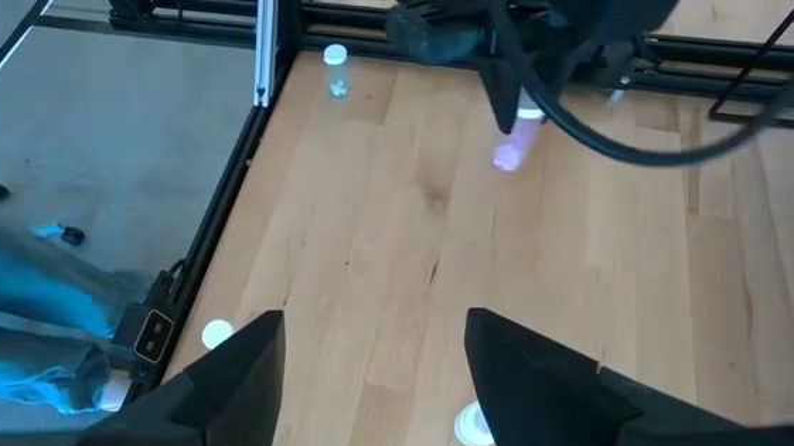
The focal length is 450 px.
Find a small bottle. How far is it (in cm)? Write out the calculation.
Position in the image: (336, 51)
Edges: (334, 44), (339, 96)
Size in pixels = √((339 − 334)² + (96 − 44)²) = 52 px
Real size ≈ 6.6 cm
Depth = focal length × real size ÷ size in pixels = 450 × 6.6 ÷ 52 = 57.1 cm
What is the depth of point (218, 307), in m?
0.475
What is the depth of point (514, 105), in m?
0.302
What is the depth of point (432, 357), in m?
0.428
